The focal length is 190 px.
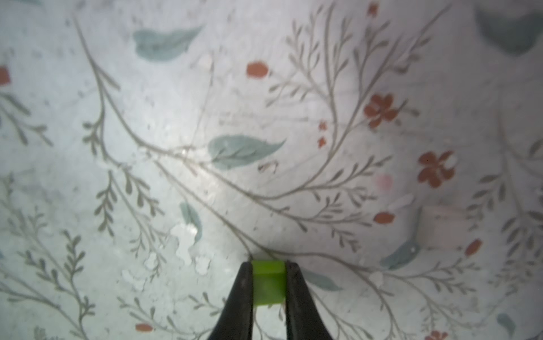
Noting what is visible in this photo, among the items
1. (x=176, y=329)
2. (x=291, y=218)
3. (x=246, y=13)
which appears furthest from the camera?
(x=176, y=329)

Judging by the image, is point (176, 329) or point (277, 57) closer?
point (277, 57)

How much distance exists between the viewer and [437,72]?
2.77 inches

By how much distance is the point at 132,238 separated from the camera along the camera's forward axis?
0.310 ft

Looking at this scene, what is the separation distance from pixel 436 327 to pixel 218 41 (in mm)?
179

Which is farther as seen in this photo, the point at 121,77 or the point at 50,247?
the point at 50,247

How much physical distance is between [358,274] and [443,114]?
79mm

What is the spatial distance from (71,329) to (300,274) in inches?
5.74

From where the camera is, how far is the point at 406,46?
68mm

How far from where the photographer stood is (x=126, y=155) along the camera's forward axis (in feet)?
0.268

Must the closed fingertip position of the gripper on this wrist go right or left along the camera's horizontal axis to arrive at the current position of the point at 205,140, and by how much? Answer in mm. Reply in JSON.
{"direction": "left", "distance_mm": 27}

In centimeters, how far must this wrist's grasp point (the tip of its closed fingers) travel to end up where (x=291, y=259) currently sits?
1.3

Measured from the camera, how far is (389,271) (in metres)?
0.099

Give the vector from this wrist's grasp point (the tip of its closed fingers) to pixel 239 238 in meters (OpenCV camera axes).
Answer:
(-0.015, -0.017, -0.001)

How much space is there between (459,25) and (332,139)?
0.181ft

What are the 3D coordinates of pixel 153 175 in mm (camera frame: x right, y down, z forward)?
(-52, 4, 84)

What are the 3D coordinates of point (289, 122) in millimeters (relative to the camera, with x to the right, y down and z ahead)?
(8, -17, 77)

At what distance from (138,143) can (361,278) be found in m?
0.124

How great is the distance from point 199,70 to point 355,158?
7.1cm

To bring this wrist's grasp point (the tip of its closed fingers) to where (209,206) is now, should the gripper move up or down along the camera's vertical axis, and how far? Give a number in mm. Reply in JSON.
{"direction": "up", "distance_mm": 33}

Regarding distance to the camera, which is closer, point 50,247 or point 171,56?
point 171,56

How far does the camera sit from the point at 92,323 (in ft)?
0.372

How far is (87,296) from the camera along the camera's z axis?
107 millimetres

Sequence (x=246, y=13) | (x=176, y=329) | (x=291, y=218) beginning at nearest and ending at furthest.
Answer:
(x=246, y=13) < (x=291, y=218) < (x=176, y=329)

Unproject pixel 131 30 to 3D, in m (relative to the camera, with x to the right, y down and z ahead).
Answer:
(-0.050, -0.045, 0.068)

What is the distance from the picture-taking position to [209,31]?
0.221ft

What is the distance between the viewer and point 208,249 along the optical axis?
9.6 cm
